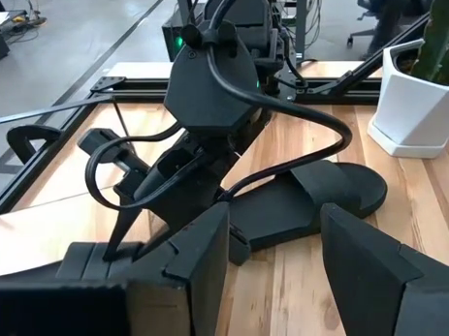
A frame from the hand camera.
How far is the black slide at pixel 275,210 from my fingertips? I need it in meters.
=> 0.31 m
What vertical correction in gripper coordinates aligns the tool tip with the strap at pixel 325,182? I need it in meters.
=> down by 0.10 m
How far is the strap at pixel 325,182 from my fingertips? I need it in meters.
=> 0.30 m
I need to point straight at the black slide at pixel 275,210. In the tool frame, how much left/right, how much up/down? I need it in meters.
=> right by 0.02 m; down by 0.14 m
